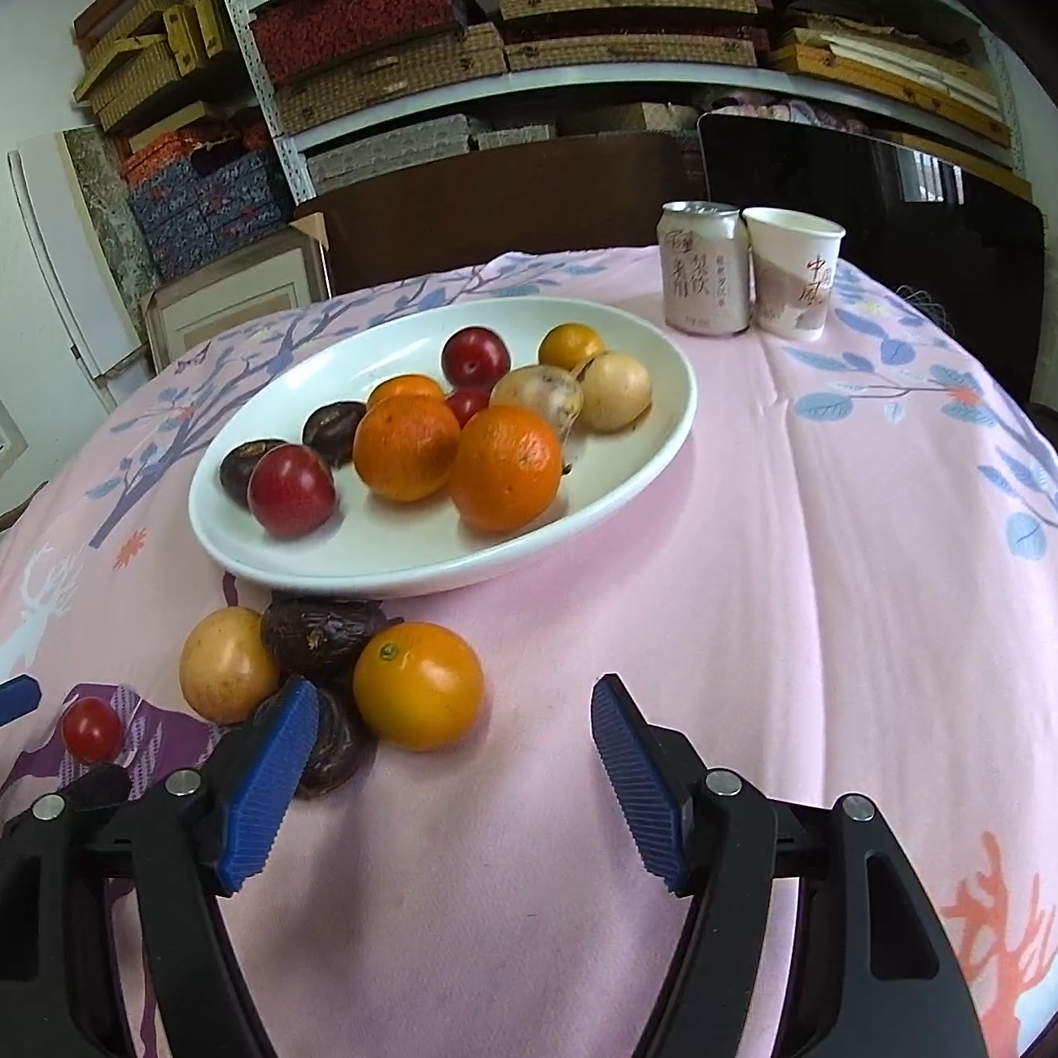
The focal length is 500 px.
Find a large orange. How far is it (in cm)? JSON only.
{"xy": [504, 479], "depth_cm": 16.9}
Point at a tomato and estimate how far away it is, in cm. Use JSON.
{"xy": [89, 725], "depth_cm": 15.7}
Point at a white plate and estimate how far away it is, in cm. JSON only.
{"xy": [378, 548], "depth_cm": 20.6}
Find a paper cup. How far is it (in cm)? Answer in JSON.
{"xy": [794, 247], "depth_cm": 21.5}
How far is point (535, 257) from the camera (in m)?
0.489
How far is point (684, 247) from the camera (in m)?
0.257
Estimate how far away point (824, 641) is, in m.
0.131
